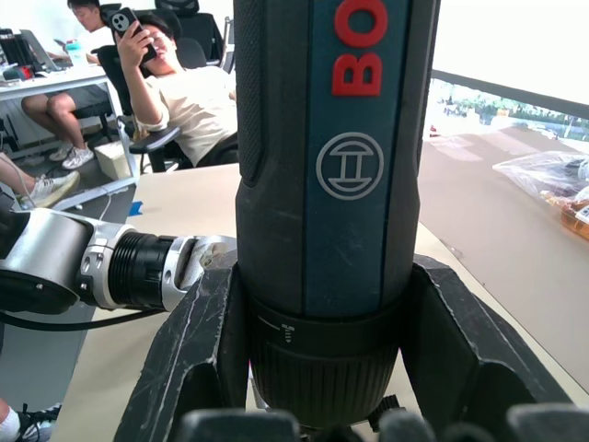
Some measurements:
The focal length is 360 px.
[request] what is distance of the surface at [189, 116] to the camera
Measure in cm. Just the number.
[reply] 137.2
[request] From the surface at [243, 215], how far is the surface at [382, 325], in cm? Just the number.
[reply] 3.6
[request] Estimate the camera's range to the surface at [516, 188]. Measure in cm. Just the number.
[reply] 54.7
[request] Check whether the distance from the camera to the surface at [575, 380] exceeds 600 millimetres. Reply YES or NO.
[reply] NO
